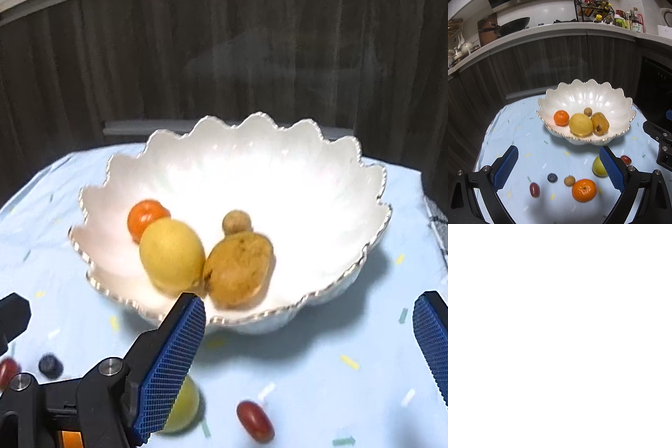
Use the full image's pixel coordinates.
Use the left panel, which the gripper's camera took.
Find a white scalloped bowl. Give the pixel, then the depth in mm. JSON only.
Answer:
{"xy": [303, 177], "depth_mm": 369}

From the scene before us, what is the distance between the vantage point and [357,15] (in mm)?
469

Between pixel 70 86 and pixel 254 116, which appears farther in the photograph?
pixel 70 86

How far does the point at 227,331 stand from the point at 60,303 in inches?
6.63

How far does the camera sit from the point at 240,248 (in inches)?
10.76

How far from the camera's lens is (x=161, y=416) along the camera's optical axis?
78mm

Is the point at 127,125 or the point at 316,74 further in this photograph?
the point at 127,125

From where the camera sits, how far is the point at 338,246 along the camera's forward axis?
29.2 cm

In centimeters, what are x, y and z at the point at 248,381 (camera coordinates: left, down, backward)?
(-1.2, 11.1, -22.6)

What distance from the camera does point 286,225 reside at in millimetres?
346

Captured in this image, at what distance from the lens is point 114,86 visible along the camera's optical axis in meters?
0.714

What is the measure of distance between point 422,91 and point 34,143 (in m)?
1.023

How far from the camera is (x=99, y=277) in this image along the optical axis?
245 mm

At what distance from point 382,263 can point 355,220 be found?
4.7cm

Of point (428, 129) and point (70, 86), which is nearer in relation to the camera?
point (428, 129)

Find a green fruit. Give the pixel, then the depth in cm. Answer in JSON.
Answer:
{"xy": [187, 405], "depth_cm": 19.4}

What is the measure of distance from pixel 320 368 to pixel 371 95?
511 millimetres

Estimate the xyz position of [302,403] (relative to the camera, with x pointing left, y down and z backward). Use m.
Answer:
(-0.046, 0.121, -0.204)

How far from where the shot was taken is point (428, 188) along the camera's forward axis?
2.054 feet
